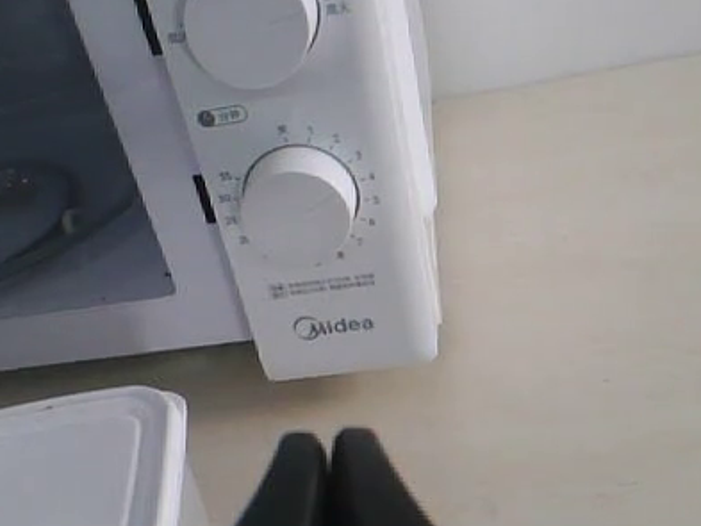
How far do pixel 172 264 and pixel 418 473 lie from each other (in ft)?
0.488

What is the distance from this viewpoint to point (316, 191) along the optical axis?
32.9cm

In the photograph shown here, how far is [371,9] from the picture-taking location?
30.7 cm

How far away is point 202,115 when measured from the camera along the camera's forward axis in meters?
0.329

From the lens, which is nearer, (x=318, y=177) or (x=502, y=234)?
(x=318, y=177)

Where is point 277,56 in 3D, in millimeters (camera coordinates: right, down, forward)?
(-25, -72, 303)

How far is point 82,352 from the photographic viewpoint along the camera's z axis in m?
0.452

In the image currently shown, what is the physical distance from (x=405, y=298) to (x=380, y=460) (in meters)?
0.262

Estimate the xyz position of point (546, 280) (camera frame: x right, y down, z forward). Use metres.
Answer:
(0.100, 0.009, 0.454)

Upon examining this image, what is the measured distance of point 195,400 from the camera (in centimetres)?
43.0

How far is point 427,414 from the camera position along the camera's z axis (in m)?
0.389

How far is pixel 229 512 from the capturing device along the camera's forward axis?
1.195 feet

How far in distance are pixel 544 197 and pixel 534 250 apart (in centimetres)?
5.7

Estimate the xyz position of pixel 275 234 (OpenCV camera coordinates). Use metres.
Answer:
(-0.029, -0.011, 0.342)

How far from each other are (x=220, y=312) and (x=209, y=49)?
0.154 meters

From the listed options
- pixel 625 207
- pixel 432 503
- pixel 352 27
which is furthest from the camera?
pixel 625 207

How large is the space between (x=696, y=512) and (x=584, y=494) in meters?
0.039

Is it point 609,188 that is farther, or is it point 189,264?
point 609,188

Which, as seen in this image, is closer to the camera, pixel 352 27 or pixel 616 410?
pixel 352 27

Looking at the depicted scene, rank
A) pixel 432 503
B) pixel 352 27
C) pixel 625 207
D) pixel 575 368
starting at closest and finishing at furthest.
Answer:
pixel 352 27 → pixel 432 503 → pixel 575 368 → pixel 625 207

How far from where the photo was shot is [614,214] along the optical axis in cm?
49.4

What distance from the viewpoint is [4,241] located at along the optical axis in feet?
1.643
